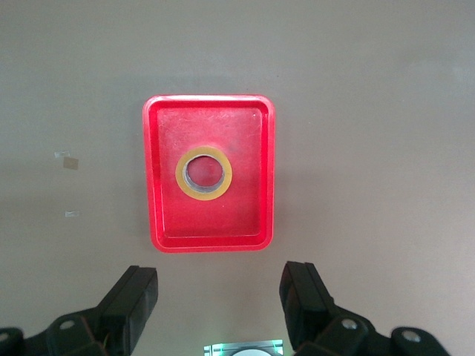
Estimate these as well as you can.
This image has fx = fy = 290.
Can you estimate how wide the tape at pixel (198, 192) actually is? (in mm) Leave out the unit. 113
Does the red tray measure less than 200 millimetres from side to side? No
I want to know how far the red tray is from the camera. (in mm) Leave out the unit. 612
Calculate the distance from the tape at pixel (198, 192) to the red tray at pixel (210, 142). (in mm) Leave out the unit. 109
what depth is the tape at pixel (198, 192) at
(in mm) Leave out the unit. 600
